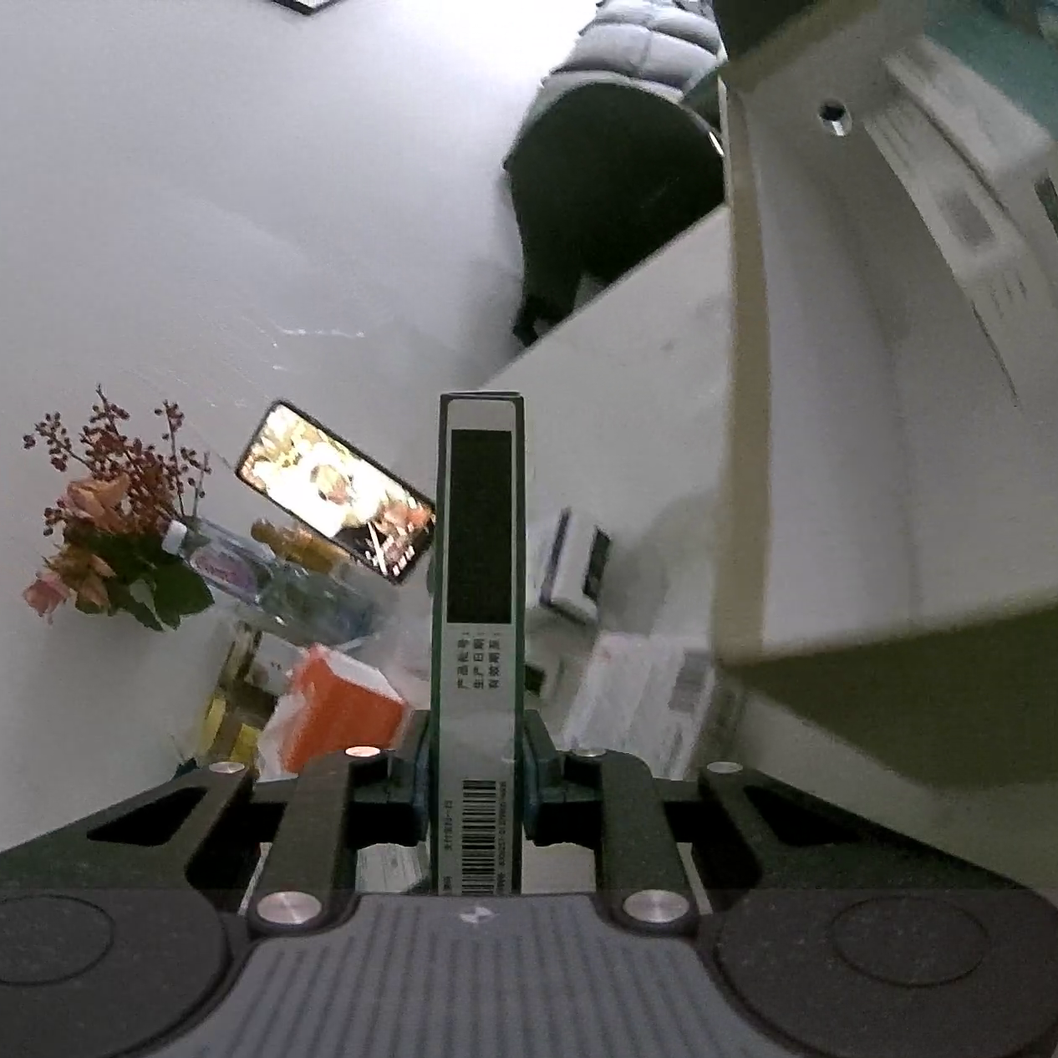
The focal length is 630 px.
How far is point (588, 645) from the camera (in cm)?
32.2
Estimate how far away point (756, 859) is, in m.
0.063
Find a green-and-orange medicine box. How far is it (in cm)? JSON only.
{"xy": [480, 585], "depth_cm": 12.2}
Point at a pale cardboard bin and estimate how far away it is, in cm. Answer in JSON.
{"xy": [846, 377], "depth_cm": 16.6}
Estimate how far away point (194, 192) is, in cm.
78.1
